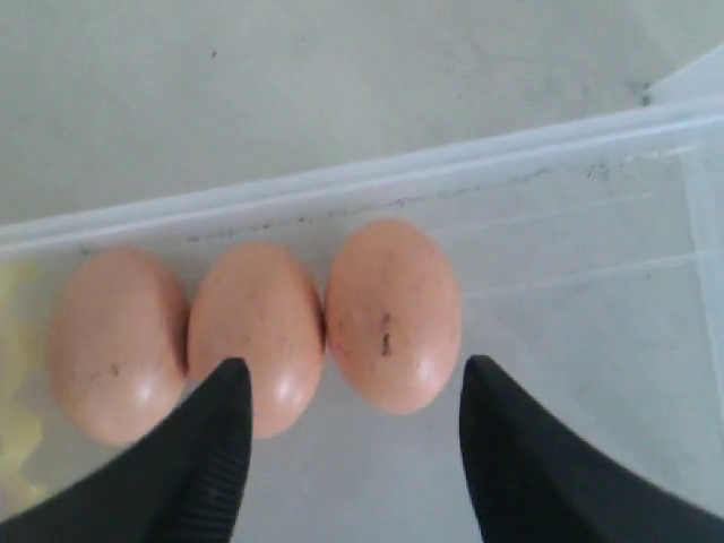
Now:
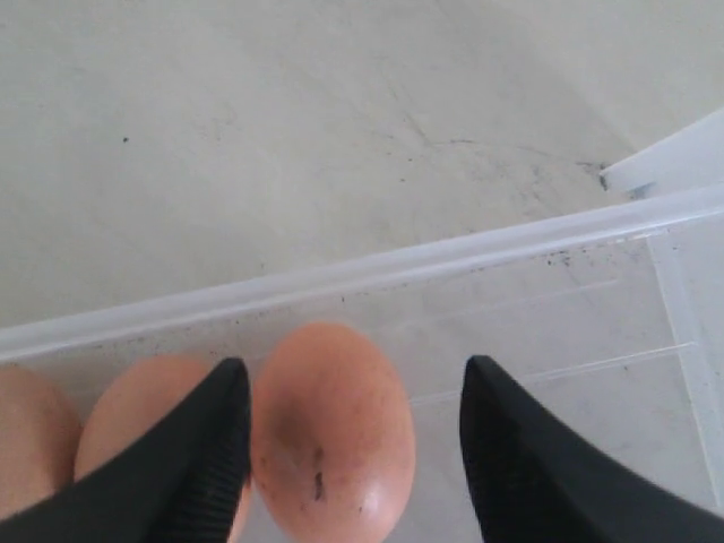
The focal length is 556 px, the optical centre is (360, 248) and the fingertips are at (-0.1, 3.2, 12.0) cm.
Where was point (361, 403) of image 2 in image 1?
[421, 283]
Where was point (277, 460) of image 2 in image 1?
[352, 323]
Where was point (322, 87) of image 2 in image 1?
[392, 11]
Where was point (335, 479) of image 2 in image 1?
[399, 339]
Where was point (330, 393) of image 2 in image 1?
[396, 270]
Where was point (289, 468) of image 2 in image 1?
[361, 330]
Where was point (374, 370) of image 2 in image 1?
[431, 259]
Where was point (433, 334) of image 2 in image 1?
[481, 237]
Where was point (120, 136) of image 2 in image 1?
[209, 50]
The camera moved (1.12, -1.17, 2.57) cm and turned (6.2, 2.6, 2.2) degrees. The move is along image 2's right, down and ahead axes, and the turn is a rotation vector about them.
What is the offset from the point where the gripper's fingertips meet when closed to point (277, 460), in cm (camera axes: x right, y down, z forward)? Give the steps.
In image 1: (352, 323)
Lens distortion: small
With the camera's turn undone = (352, 323) rotated by (-6.2, -2.6, -2.2) degrees = (330, 386)
Disparity in y = 386 - 460 = -74 px
Pixels from centre = 386 - 248 = 138 px
Depth = (focal length · move down - pixels from centre · move ahead) / disparity = (556 · (-1.17) - 138 · 2.57) / (-74) = (-650.52 - 354.66) / (-74) = -1005.18 / (-74) = 13.6 cm
Right of the camera = (x - centre x) · depth / focal length = (277 - 360) · 13.6 / 556 = -2.0 cm
Down from the camera = (y - centre y) · depth / focal length = (460 - 248) · 13.6 / 556 = 5.2 cm
From the fingertips = (right, down, depth) - fingertips = (-2.0, 5.2, 13.6) - (-0.1, 3.2, 12.0) = (-1.9, 2.0, 1.6) cm
Is that point where the fingertips would close? no
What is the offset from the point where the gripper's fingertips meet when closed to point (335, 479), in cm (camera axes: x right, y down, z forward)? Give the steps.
In image 1: (399, 339)
Lens distortion: small
With the camera's turn undone = (399, 339) rotated by (-6.2, -2.6, -2.2) degrees = (379, 401)
Disparity in y = 401 - 479 = -78 px
Pixels from centre = 401 - 248 = 153 px
Depth = (focal length · move down - pixels from centre · move ahead) / disparity = (556 · (-1.17) - 153 · 2.57) / (-78) = (-650.52 - 393.21) / (-78) = -1043.73 / (-78) = 13.4 cm
Right of the camera = (x - centre x) · depth / focal length = (335 - 360) · 13.4 / 556 = -0.6 cm
Down from the camera = (y - centre y) · depth / focal length = (479 - 248) · 13.4 / 556 = 5.6 cm
From the fingertips = (right, down, depth) - fingertips = (-0.6, 5.6, 13.4) - (-0.1, 3.2, 12.0) = (-0.5, 2.4, 1.4) cm
Is that point where the fingertips would close? no
